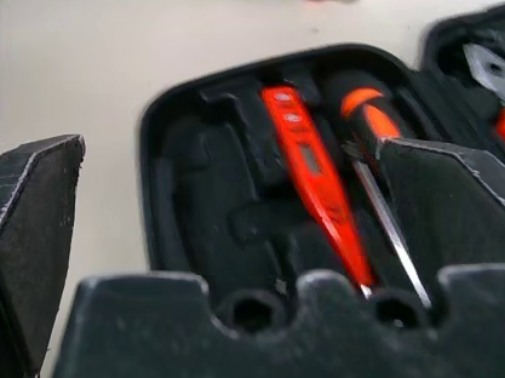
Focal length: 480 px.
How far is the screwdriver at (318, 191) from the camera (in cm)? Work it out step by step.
Physical size: about 1.9 cm
Opposite edges: (302, 199), (340, 181)
Size in pixels = sqrt((340 - 302)^2 + (199 - 181)^2) = 42 px
Distance = focal length * physical size / size in pixels = 480 * 1.9 / 42 = 21.7 cm
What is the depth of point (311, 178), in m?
0.21
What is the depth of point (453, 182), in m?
0.08
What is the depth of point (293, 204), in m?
0.22
